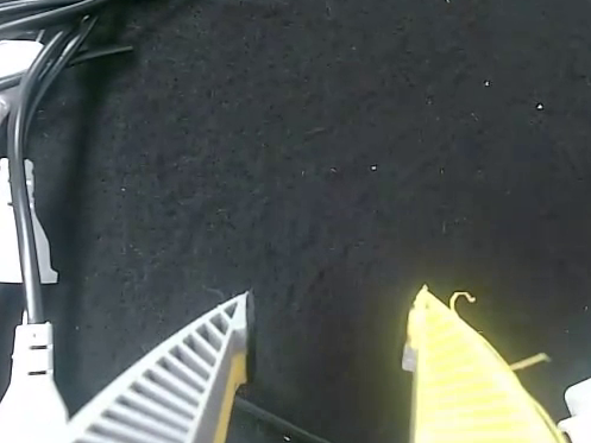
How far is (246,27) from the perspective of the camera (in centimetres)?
22.1

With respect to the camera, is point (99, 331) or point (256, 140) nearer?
point (99, 331)

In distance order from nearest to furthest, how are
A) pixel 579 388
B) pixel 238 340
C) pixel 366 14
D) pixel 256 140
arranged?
pixel 238 340 < pixel 579 388 < pixel 256 140 < pixel 366 14

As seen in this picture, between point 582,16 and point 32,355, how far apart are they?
0.249 meters

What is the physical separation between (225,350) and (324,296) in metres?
0.074

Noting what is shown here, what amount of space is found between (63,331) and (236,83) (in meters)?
0.108

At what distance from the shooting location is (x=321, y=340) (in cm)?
17.2

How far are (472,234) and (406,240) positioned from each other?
24 millimetres

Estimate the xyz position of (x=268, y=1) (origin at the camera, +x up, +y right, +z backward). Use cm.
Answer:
(9.1, -1.1, -22.7)

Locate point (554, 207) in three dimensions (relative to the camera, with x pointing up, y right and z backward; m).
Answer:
(0.005, 0.094, -0.196)

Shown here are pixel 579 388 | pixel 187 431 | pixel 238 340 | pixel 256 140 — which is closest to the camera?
pixel 187 431

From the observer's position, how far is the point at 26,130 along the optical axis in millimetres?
169

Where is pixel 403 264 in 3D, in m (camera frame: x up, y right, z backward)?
(-0.015, 0.037, -0.184)

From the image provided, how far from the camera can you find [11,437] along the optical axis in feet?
0.472

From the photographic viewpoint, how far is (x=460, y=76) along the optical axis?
21.7 cm

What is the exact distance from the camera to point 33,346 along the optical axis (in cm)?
15.5

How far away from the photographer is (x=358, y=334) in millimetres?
173

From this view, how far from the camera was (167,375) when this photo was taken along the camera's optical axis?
0.326 ft

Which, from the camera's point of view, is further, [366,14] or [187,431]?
[366,14]

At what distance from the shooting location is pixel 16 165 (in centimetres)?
16.2

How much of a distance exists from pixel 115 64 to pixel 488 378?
6.88 inches

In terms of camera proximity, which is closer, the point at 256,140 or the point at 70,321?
the point at 70,321
